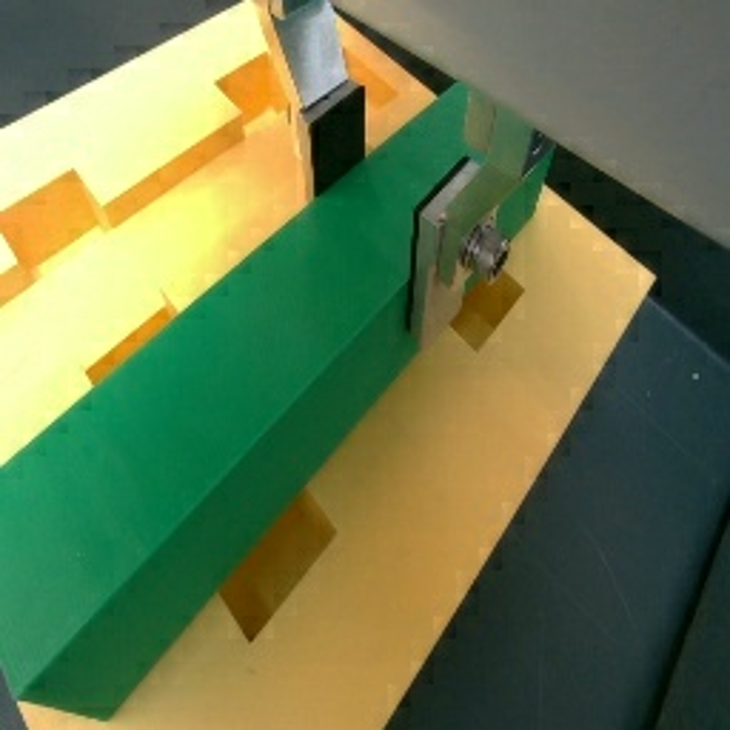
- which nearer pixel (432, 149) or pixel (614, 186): pixel (432, 149)
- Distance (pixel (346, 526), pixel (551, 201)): 0.142 m
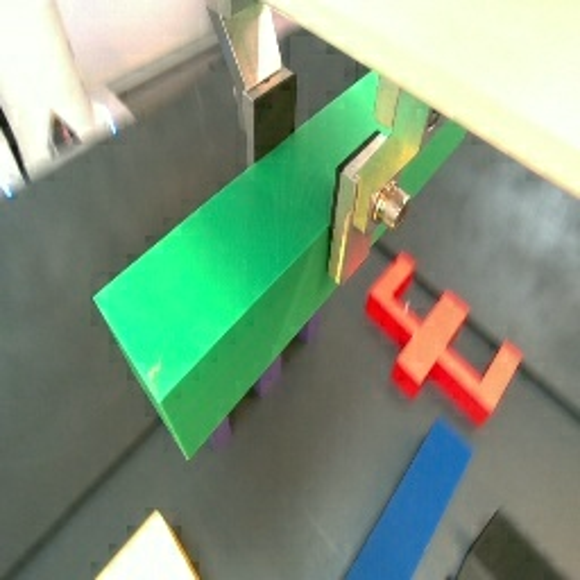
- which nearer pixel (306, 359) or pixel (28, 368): pixel (28, 368)
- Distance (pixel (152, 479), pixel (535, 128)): 0.365 m
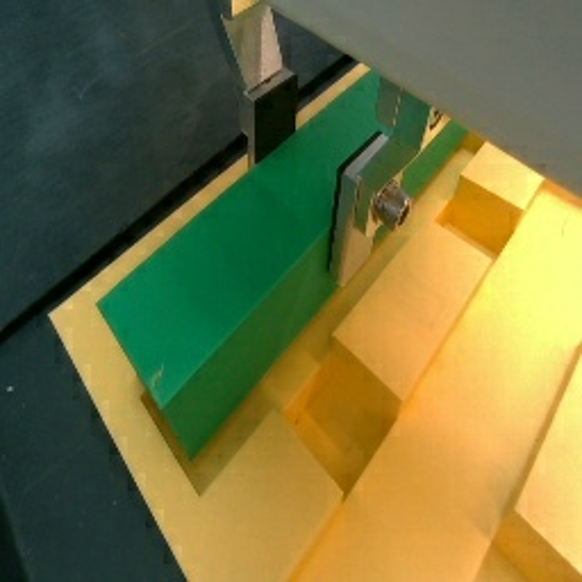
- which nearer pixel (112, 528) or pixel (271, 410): pixel (271, 410)
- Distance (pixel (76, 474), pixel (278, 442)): 0.118 m
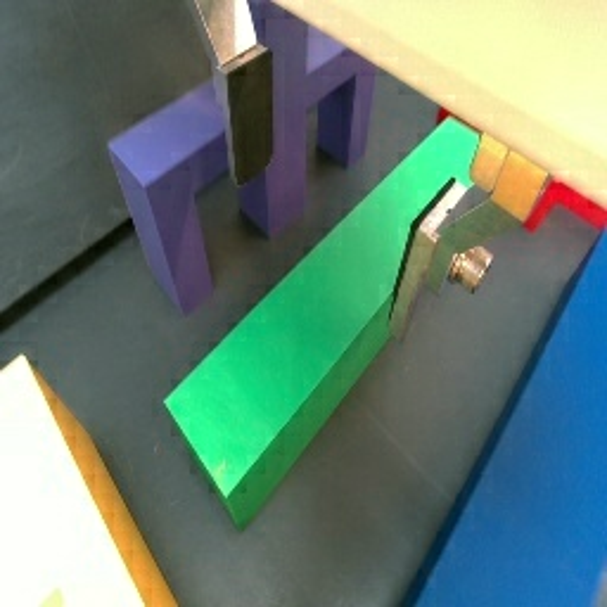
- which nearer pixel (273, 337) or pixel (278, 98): pixel (273, 337)
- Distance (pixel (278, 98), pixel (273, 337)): 0.090 m
